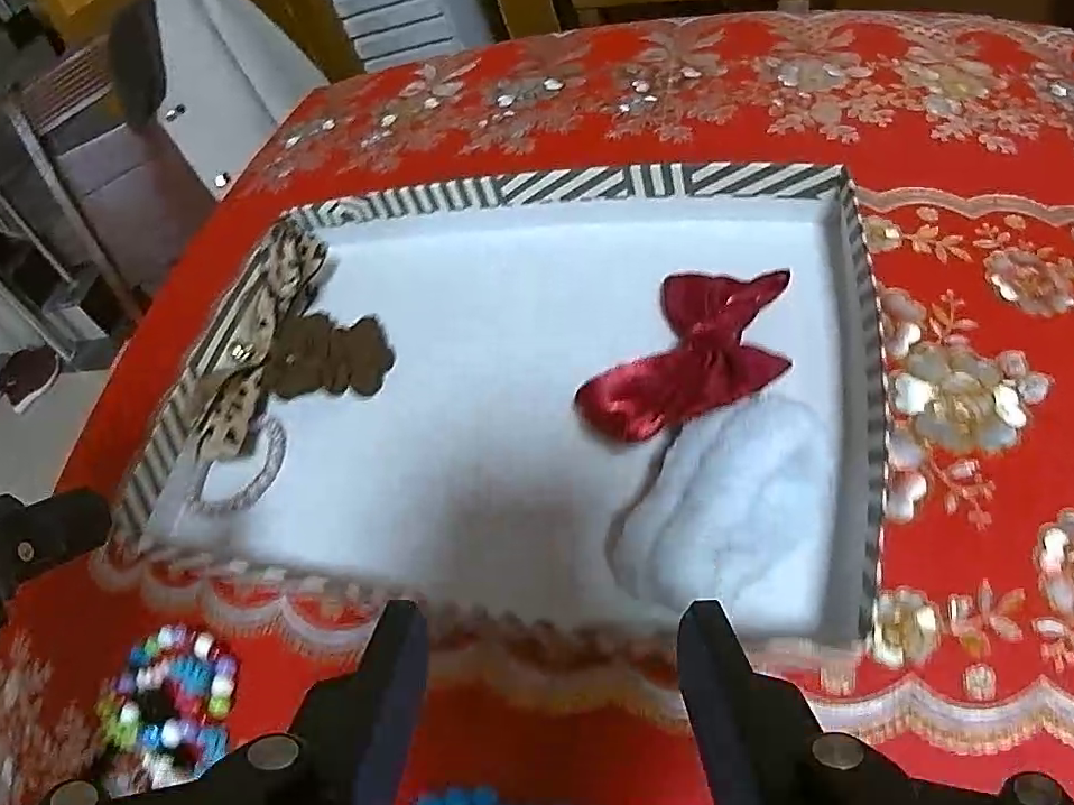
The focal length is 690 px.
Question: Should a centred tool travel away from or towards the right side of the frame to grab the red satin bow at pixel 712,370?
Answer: towards

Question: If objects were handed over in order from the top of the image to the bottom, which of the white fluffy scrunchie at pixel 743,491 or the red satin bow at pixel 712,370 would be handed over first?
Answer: the red satin bow

